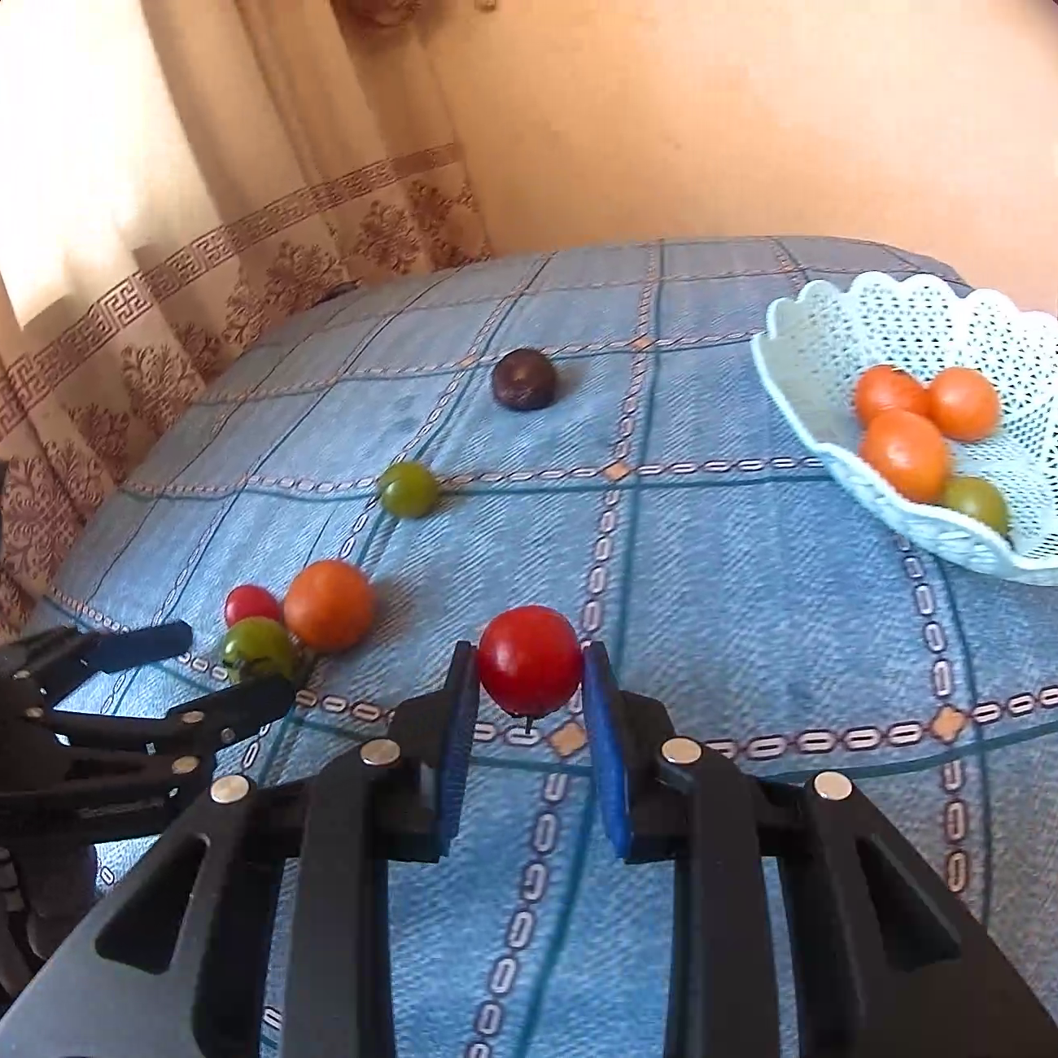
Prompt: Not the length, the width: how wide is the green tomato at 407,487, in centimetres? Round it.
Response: Maybe 3 cm.

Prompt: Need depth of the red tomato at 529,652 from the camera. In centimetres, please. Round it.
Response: The red tomato at 529,652 sits about 11 cm away.

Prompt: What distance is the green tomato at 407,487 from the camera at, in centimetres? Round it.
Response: About 23 cm from the camera.

